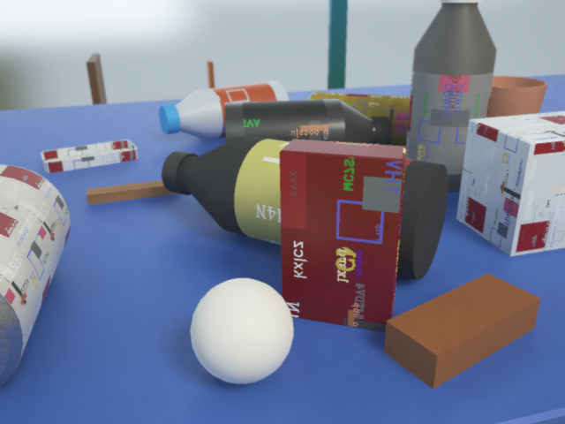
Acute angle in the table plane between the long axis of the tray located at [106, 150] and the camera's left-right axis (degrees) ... 28
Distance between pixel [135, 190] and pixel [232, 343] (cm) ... 25
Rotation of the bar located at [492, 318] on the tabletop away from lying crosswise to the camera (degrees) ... 34
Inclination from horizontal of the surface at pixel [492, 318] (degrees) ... 1
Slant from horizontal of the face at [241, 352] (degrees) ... 77
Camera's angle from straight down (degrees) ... 67
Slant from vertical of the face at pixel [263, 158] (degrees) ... 58
